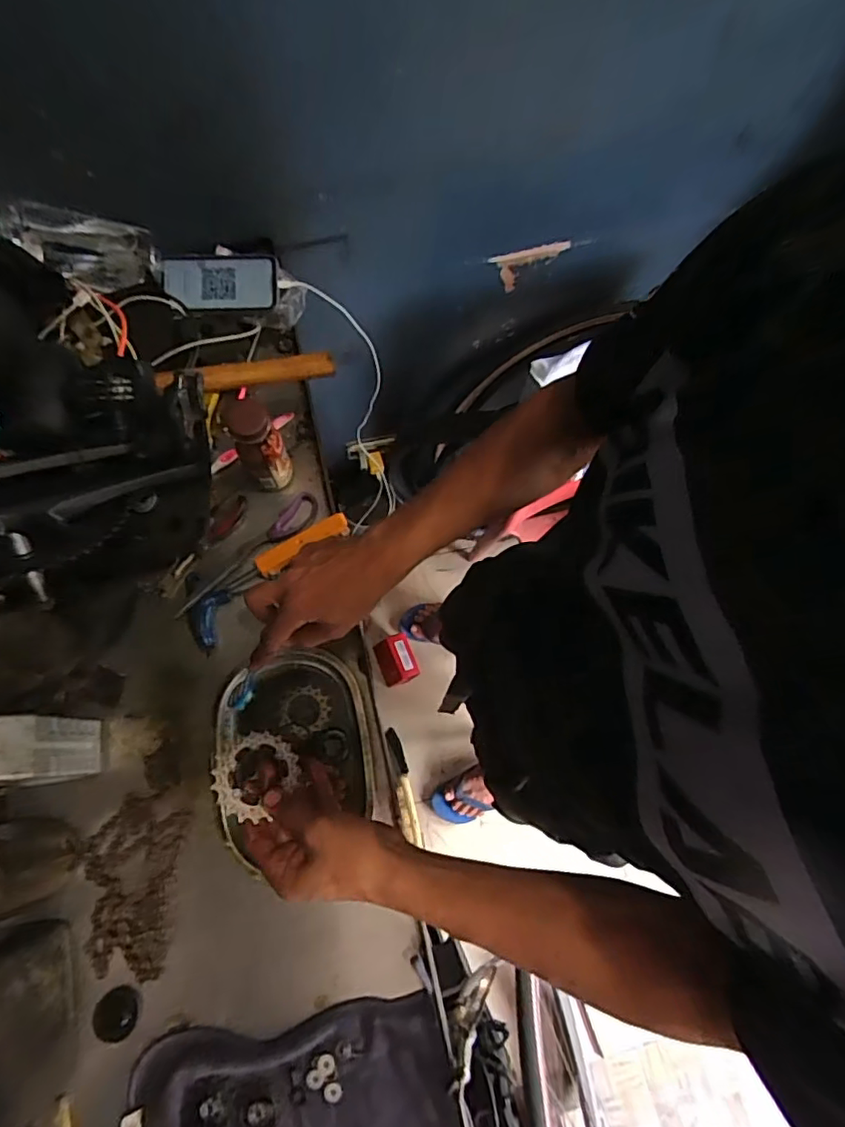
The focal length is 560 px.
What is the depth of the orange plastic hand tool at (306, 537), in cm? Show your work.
Opposite edges: (257, 570), (347, 519)
True size across the view ≈ 11.4 cm
Size in pixels = √((347 − 257)² + (570 − 519)²) = 103 px
Depth = focal length × true size ÷ size in pixels = 560 × 11.4 ÷ 103 = 62.0 cm
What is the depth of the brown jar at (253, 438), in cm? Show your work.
Opposite edges: (237, 398), (279, 491)
True size across the view ≈ 11.1 cm
Size in pixels = √((279 − 237)² + (491 − 398)²) = 102 px
Depth = focal length × true size ÷ size in pixels = 560 × 11.1 ÷ 102 = 60.9 cm
